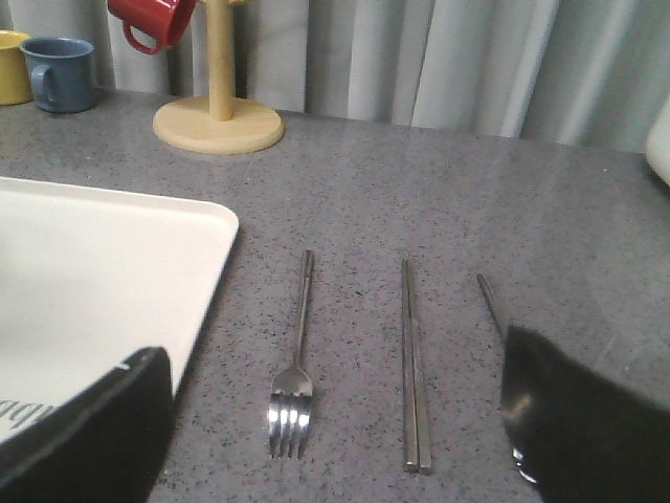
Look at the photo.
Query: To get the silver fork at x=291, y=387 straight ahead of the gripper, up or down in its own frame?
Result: Down.
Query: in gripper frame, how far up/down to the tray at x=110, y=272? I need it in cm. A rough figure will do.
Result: Down by 9 cm.
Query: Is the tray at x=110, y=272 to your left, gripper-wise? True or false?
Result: True.
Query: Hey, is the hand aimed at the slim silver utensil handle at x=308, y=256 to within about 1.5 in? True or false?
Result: False.
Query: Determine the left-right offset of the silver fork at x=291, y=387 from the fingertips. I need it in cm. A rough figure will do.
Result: Left by 3 cm.
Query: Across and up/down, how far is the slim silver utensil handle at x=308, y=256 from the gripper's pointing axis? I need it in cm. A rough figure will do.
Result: Left by 2 cm; down by 9 cm.
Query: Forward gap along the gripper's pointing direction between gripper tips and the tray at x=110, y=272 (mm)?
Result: 248 mm.
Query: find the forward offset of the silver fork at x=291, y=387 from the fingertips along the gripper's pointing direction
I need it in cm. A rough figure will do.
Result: 16 cm.
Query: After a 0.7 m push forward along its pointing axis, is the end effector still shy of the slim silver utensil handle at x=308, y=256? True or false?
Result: False.
